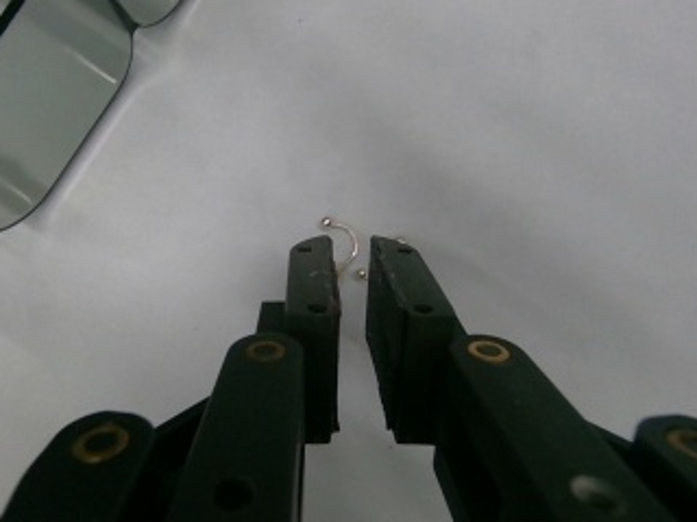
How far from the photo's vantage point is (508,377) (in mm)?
68

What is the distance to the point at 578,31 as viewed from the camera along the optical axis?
12.9 centimetres

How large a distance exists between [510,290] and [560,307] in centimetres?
1.4

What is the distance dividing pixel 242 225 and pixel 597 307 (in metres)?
0.10

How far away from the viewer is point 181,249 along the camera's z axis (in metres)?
0.12

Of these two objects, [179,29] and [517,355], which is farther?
[179,29]

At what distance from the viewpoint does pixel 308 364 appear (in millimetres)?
77

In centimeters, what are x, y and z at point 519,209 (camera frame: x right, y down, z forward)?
(4.5, -1.4, 12.9)

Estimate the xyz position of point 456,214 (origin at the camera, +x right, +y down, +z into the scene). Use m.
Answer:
(0.028, -0.012, 0.128)

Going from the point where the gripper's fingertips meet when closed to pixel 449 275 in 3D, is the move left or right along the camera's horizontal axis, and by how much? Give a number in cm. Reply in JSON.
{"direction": "right", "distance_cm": 2.7}

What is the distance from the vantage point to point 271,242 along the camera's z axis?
124 mm

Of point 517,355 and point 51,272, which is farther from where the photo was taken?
point 51,272

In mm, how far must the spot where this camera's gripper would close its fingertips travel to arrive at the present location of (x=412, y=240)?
26

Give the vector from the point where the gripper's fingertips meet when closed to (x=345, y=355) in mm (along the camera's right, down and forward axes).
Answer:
(-1, 17, 13)

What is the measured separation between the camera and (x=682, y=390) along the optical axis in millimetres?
134

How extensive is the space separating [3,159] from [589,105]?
156 mm

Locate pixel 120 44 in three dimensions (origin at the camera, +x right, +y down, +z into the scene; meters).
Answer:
(-0.060, -0.057, 0.119)

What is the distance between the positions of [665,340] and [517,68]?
0.08 meters

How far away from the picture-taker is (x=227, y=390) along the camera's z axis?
62 millimetres

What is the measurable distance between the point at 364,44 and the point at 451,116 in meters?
0.03

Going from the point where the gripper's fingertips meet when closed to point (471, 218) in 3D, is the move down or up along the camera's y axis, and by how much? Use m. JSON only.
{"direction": "up", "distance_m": 0.020}

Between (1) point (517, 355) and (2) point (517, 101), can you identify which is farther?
(2) point (517, 101)

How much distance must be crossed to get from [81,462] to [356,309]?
0.267 ft

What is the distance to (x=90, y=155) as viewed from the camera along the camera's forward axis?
11.9 centimetres

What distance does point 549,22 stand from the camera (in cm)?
12.9
